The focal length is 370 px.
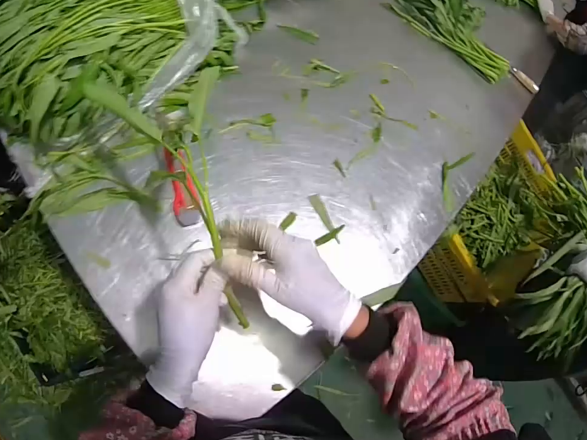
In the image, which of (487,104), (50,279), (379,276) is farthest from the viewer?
(50,279)

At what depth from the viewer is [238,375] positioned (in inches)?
19.75

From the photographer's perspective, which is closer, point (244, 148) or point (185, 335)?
point (185, 335)

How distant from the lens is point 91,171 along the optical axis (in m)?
0.527

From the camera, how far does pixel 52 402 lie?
958 millimetres

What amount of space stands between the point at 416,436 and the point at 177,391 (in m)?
0.251

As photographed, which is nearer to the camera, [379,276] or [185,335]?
[185,335]

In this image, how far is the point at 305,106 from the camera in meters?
0.658

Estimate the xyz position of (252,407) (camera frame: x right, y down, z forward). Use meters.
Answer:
(-0.051, 0.272, 0.489)

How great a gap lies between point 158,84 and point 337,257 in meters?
0.401

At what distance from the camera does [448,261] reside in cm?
100.7

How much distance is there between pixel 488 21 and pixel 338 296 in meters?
1.646

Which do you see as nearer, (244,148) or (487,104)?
(244,148)

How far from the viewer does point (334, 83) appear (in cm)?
68.3

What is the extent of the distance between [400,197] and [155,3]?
1.803ft

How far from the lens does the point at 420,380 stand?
0.338 metres

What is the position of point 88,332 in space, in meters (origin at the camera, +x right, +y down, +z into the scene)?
(-0.611, 0.361, 0.978)

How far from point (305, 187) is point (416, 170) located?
0.741 ft

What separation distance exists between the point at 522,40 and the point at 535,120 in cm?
36.5

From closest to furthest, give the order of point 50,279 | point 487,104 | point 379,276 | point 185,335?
point 185,335
point 379,276
point 487,104
point 50,279

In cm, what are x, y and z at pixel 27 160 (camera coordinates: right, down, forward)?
(-44.0, -9.2, 49.9)

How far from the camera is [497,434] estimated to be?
0.279 metres

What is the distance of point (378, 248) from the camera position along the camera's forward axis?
610 mm
